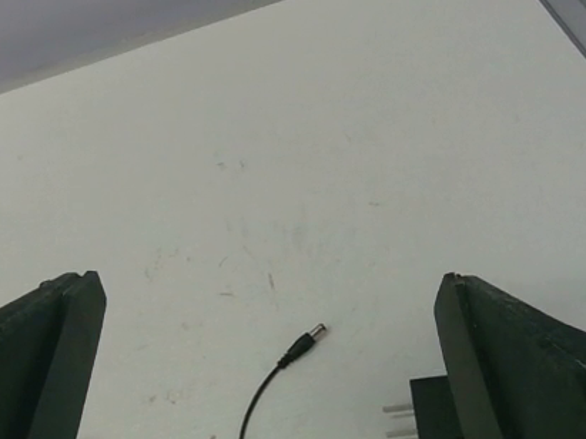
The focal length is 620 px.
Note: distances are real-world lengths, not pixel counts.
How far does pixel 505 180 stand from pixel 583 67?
11.6 centimetres

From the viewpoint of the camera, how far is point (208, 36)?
1.812 feet

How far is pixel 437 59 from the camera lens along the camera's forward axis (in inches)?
18.79

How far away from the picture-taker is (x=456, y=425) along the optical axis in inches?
11.84

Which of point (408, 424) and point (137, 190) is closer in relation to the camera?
point (408, 424)

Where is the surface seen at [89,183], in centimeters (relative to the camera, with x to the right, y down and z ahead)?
(-15.9, -2.8, 47.9)

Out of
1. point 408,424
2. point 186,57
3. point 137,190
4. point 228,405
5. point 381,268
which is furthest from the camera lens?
point 186,57

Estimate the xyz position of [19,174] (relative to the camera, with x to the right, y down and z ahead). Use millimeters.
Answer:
(-225, -37, 501)

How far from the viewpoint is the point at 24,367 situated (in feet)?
0.344

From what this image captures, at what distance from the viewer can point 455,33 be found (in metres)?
0.489

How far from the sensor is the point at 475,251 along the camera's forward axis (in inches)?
14.94

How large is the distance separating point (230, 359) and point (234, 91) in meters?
0.229

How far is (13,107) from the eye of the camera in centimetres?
55.2

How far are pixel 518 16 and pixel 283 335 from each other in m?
0.314

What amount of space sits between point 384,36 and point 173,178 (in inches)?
8.16

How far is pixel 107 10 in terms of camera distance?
574 millimetres

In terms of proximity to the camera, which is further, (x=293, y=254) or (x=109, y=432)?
(x=293, y=254)

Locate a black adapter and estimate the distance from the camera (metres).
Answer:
(429, 416), 0.308 metres
